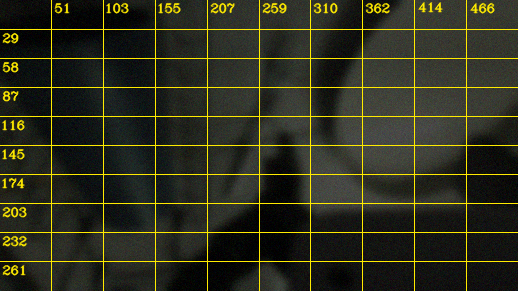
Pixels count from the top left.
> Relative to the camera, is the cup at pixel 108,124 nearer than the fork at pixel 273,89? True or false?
True.
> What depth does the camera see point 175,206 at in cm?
32.0
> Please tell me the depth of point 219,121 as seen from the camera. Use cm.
28.0
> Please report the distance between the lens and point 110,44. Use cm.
13.5
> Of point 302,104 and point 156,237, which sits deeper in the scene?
point 156,237
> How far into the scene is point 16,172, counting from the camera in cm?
26.4
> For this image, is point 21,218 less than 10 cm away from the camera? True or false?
False.
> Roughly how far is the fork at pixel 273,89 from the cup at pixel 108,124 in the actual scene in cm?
15.5
